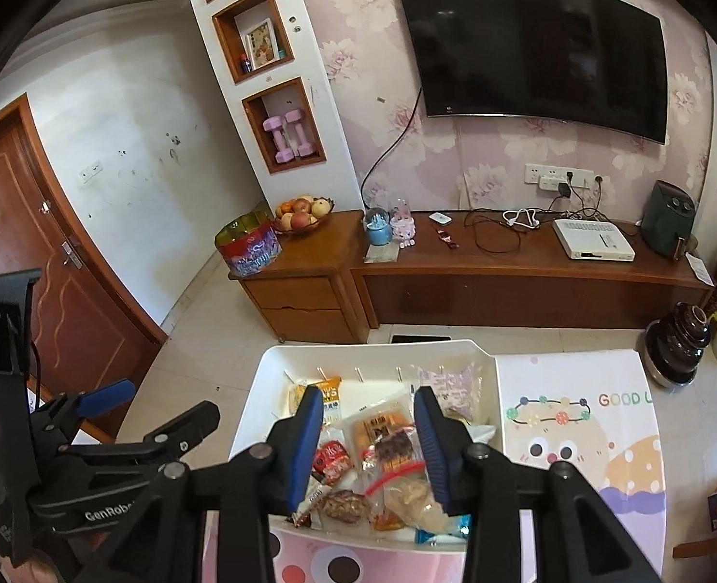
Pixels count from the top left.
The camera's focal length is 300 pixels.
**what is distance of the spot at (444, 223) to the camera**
1198 millimeters.

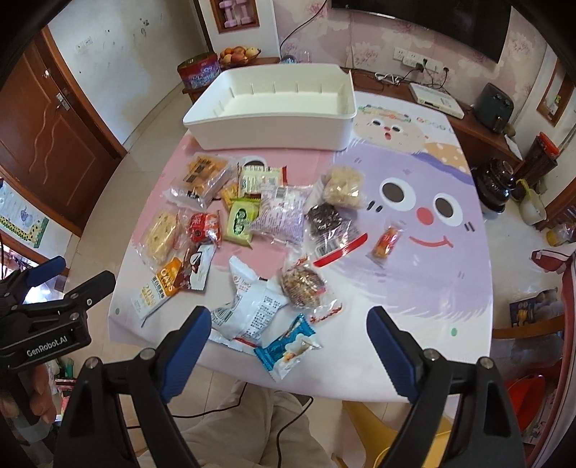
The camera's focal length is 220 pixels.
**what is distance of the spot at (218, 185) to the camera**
329 millimeters.

